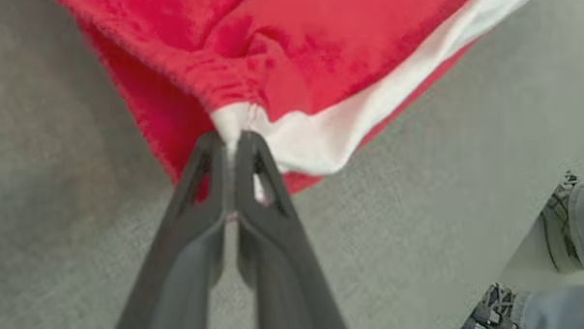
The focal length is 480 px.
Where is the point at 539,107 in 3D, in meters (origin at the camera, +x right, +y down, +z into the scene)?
(0.199, -0.047, 0.415)

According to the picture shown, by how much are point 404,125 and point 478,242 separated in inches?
3.97

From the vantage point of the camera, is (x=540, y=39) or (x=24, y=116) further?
(x=540, y=39)

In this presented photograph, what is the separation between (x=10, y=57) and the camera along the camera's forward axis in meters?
0.163

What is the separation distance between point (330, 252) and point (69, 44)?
0.158 meters

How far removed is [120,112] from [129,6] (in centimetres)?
4.4

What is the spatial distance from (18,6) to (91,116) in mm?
52

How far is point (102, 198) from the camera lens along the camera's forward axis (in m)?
0.179

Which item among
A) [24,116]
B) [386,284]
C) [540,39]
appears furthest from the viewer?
[540,39]

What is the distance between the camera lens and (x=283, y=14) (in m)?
0.184

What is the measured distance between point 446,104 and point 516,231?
116 mm

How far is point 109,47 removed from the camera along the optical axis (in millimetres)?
162

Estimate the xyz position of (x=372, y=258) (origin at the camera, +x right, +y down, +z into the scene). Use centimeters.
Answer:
(4.2, 5.0, 26.8)

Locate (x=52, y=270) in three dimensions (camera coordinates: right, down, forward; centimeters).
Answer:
(-8.6, 3.9, 16.5)

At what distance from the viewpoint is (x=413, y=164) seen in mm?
300

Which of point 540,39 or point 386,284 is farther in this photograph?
point 540,39

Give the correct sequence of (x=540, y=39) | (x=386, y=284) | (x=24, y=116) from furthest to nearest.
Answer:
1. (x=540, y=39)
2. (x=386, y=284)
3. (x=24, y=116)

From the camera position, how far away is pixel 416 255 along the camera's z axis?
0.294 m

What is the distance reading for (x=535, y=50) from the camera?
425mm

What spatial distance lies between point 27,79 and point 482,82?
12.25 inches

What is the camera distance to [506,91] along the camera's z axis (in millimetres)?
383

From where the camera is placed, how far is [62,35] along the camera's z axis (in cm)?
17.6
